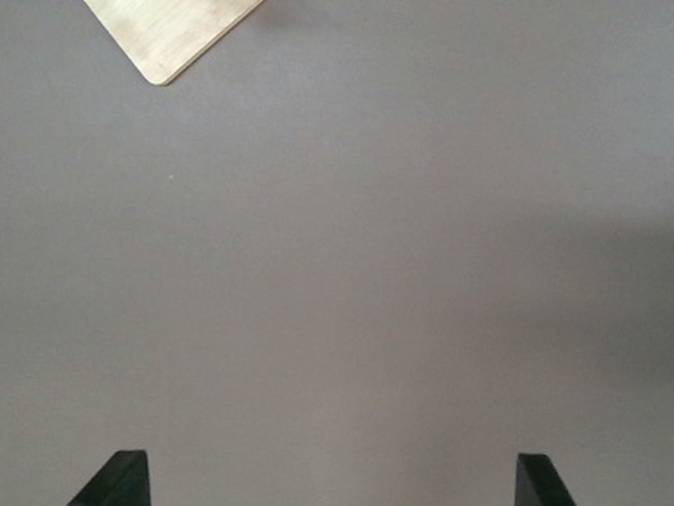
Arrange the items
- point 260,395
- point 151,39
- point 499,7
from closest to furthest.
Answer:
point 499,7 < point 151,39 < point 260,395

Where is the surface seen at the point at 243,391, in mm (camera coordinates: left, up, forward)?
(101, -149, 680)

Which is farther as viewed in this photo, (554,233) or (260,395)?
(260,395)

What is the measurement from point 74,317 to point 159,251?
0.407ft

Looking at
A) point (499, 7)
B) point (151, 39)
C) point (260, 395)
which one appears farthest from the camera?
point (260, 395)

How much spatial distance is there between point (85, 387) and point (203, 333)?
5.97 inches

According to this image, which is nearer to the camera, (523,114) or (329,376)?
(523,114)

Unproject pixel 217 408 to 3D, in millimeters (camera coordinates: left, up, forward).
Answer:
(130, -170, 687)

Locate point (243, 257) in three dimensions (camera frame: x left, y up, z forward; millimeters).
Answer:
(97, -5, 655)

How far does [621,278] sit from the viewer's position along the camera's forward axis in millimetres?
610

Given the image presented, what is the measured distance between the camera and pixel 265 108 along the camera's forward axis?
62.7 centimetres

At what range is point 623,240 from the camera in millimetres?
603

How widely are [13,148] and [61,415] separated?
29.6cm

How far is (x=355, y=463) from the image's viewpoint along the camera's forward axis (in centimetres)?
67.7

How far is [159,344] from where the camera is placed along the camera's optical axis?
0.68 m

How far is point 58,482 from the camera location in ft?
2.38

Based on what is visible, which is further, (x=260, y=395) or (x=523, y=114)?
(x=260, y=395)

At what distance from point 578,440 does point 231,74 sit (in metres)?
0.52

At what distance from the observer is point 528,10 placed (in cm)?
58.0

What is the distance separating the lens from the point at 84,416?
0.71m

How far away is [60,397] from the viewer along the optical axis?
2.325ft

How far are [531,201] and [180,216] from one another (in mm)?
359

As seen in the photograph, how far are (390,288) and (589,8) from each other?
13.04 inches
